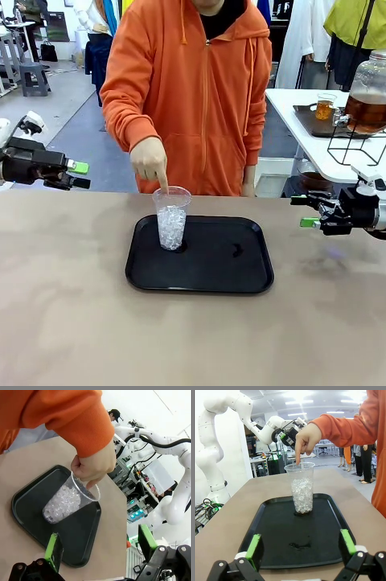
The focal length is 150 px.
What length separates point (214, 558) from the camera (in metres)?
0.28

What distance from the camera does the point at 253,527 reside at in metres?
0.39

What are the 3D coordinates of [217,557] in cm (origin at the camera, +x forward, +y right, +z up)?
(28.3, -17.3, -16.8)

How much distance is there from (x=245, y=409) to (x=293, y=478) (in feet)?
1.84

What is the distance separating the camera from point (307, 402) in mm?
4299

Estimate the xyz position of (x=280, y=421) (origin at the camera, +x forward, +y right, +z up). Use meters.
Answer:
(0.754, -0.053, 0.358)

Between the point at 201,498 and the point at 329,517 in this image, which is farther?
the point at 201,498

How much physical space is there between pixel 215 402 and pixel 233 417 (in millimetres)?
1164

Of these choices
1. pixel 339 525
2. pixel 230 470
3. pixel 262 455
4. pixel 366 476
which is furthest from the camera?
pixel 262 455

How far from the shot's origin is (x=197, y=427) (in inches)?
66.35

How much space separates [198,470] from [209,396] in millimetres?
1679

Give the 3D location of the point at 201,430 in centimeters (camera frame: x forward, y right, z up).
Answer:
(68.3, -50.7, 32.2)

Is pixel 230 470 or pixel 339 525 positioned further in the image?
pixel 230 470

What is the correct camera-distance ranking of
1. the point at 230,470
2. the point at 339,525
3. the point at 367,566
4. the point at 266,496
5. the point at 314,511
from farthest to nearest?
the point at 230,470
the point at 266,496
the point at 314,511
the point at 339,525
the point at 367,566

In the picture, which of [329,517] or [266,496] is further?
[266,496]

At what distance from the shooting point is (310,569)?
230 millimetres

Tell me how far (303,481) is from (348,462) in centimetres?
398.9

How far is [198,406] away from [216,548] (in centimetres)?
214.1

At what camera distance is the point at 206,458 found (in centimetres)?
69.3

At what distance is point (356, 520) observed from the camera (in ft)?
1.12

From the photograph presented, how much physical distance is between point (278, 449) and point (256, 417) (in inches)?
96.35

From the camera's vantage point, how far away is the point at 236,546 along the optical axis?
1.048ft

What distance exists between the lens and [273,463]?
3117 mm
